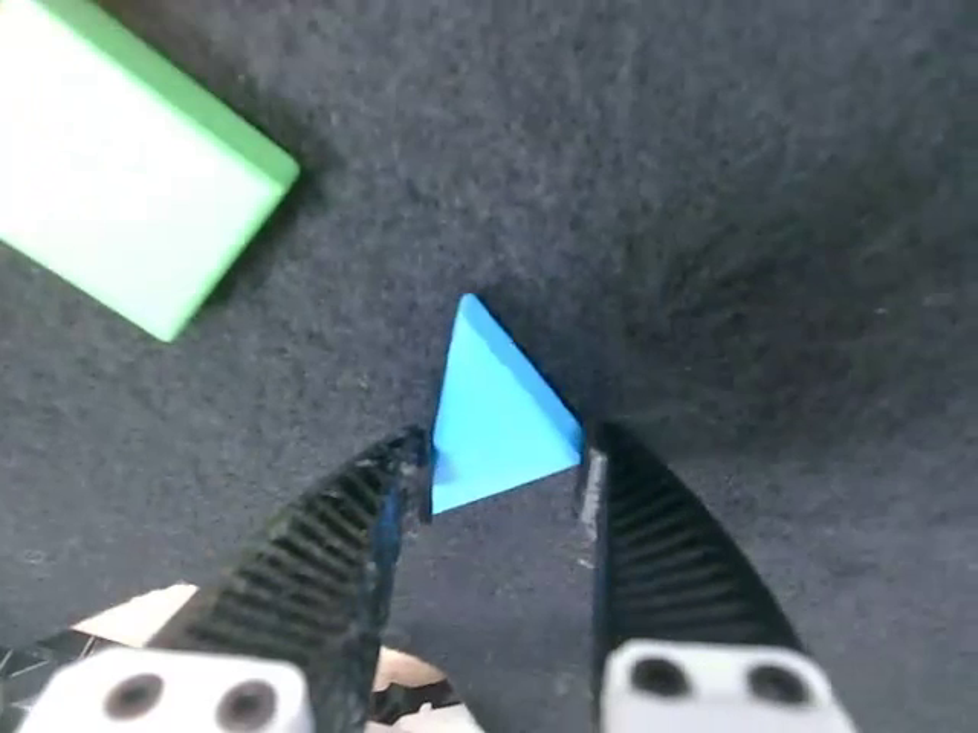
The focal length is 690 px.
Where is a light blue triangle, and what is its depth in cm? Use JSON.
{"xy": [498, 414], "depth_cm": 12.5}
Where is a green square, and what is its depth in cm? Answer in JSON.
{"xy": [129, 184], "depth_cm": 9.6}
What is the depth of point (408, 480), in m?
0.118
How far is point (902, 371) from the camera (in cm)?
12.0
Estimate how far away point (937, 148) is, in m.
0.096
